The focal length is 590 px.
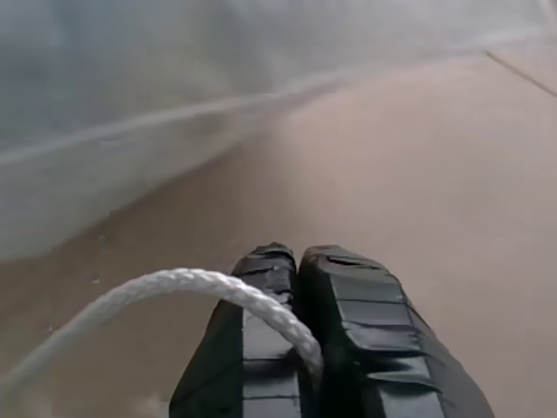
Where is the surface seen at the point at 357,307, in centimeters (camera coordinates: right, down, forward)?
(0.9, 1.2, 7.1)

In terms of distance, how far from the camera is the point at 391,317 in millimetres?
69

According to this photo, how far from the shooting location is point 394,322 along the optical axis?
6.9 centimetres

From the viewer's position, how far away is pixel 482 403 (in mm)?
63

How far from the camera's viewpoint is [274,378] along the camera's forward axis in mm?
62

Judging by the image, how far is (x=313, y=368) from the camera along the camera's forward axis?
0.07 m

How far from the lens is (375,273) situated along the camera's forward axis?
3.14 inches

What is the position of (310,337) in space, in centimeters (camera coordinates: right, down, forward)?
(0.3, 1.5, 6.9)

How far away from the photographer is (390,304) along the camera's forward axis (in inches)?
2.83

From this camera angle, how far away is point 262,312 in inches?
2.66

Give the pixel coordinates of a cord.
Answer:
(64, 338)
